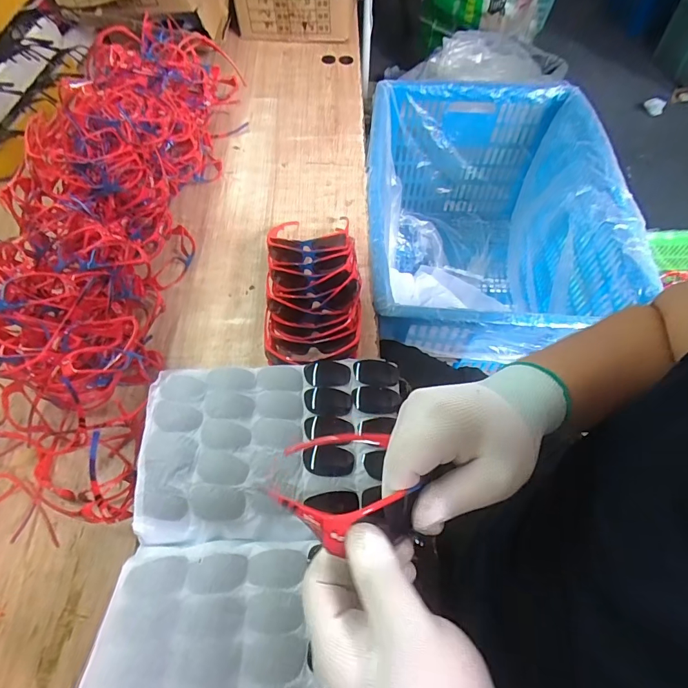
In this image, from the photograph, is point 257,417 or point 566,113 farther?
point 566,113

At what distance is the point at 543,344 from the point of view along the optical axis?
2.289 feet

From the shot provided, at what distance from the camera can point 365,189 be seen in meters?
0.808

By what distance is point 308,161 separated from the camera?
33.58 inches

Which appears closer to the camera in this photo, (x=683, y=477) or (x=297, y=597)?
(x=683, y=477)

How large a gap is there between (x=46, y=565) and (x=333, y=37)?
3.985ft

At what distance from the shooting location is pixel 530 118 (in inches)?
41.86

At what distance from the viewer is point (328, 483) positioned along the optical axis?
0.435 metres

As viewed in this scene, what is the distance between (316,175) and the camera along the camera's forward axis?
830 mm

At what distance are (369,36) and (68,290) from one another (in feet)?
6.261

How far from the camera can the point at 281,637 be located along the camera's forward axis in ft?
1.207

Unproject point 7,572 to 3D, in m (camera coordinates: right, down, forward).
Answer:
(-0.390, 0.265, 0.481)

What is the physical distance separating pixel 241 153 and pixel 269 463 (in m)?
0.674

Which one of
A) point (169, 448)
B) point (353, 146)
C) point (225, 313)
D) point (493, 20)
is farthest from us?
point (493, 20)

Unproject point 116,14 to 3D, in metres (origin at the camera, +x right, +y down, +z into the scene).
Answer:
(-0.489, -0.708, 0.891)

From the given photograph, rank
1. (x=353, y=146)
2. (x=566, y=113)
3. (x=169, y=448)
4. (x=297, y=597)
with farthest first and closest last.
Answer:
(x=566, y=113) → (x=353, y=146) → (x=169, y=448) → (x=297, y=597)

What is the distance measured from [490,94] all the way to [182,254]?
84.2cm

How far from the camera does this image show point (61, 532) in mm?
492

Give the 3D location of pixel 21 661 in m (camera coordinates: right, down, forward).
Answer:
(-0.341, 0.335, 0.438)

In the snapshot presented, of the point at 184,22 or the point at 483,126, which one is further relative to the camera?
the point at 483,126

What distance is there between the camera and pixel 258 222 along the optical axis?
0.764 meters

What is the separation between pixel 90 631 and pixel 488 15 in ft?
9.583

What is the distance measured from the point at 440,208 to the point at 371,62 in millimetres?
1319
